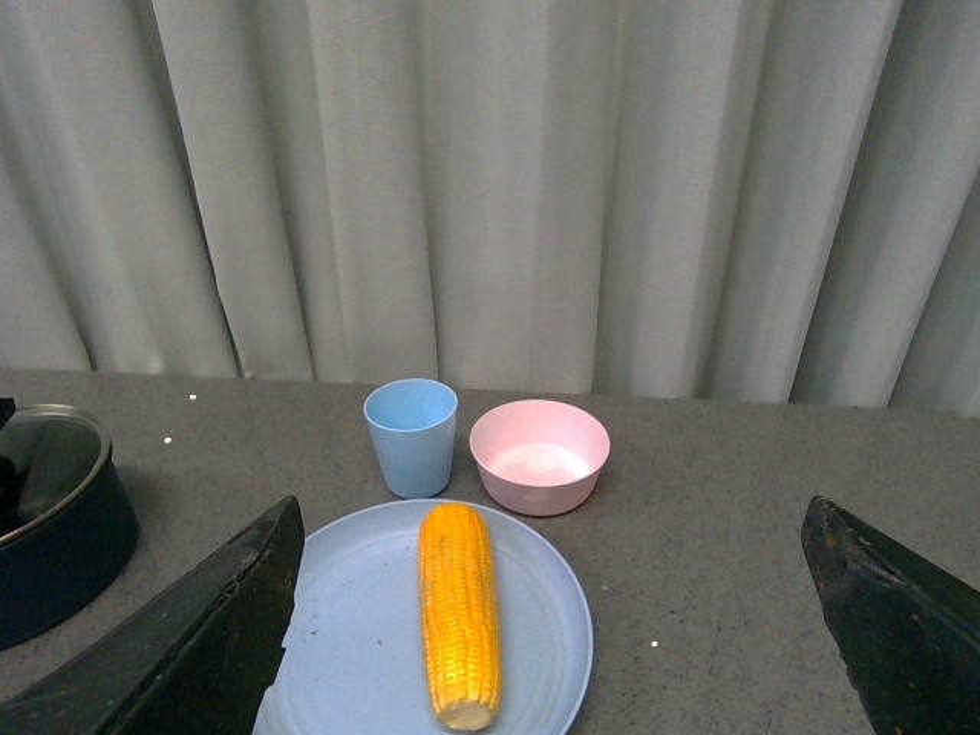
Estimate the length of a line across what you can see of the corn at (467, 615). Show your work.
True size ≈ 4.7 cm
Edges: (421, 619), (496, 613)
Size in pixels = √((496 − 421)² + (619 − 613)²) = 75 px
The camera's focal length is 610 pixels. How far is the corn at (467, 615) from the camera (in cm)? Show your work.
Distance = focal length × true size ÷ size in pixels = 610 × 4.7 ÷ 75 = 38.2 cm
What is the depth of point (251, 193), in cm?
57.1
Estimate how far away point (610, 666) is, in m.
0.393
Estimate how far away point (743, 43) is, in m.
0.497
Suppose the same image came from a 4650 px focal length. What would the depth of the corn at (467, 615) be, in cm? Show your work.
Distance = focal length × true size ÷ size in pixels = 4650 × 4.7 ÷ 75 = 291.4 cm
